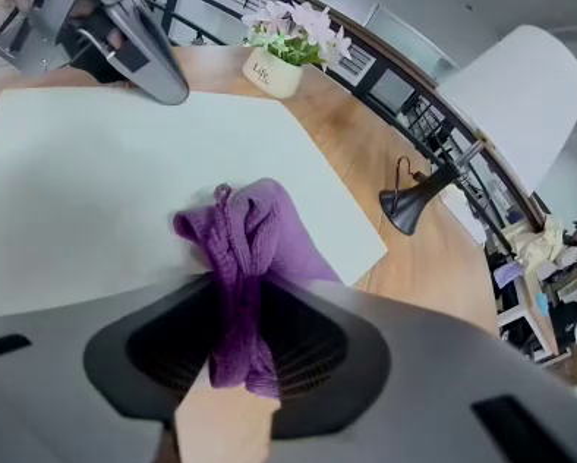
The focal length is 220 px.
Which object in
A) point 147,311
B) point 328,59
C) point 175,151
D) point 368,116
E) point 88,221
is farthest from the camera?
point 368,116

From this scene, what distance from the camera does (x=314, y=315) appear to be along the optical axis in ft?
0.273

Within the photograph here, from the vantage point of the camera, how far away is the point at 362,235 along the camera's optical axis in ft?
0.742

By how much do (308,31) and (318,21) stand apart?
0.133 ft

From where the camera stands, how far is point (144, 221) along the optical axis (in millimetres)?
115

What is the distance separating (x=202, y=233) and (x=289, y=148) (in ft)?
0.512

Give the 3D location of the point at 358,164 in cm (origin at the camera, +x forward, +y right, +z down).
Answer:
(44.1, 14.6, -13.0)

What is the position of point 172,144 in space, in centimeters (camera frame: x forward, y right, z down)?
(14.8, -9.1, -6.6)

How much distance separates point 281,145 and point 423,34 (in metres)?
6.217

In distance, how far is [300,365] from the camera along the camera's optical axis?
94 millimetres

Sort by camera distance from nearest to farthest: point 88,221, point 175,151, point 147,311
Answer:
point 147,311 < point 88,221 < point 175,151

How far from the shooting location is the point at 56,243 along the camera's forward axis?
0.263ft

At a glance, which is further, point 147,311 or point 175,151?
point 175,151

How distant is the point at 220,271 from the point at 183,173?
0.083m

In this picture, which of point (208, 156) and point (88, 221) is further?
point (208, 156)

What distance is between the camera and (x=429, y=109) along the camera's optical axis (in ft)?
12.725

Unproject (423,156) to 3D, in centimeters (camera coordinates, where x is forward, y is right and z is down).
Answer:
(88.5, 60.1, -29.2)

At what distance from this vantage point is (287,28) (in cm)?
29.7

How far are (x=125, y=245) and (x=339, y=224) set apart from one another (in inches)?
6.90

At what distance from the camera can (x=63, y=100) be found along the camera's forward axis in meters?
0.099

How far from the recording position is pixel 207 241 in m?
0.106

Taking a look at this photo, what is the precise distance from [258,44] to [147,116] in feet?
0.950
